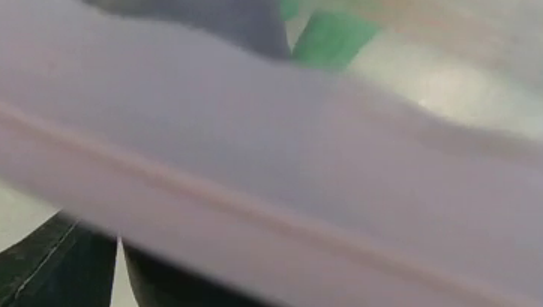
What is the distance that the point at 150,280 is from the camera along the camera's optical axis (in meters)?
0.138

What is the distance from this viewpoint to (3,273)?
0.094m

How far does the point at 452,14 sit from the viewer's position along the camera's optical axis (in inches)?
10.09

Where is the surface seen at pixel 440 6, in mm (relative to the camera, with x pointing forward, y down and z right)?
(255, -58, 67)

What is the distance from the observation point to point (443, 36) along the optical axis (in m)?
0.257

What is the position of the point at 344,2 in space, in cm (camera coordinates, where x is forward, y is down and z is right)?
(24.7, -5.9, 2.8)

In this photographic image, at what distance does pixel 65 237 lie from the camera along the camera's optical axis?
109 millimetres

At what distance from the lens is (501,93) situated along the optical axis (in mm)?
262

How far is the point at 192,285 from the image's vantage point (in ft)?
0.445

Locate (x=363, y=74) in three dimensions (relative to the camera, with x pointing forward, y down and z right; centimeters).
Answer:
(25.1, -3.1, 3.6)

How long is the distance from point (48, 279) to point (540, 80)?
0.229 metres

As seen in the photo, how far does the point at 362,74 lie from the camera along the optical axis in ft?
0.823

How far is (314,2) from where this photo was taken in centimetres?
24.4
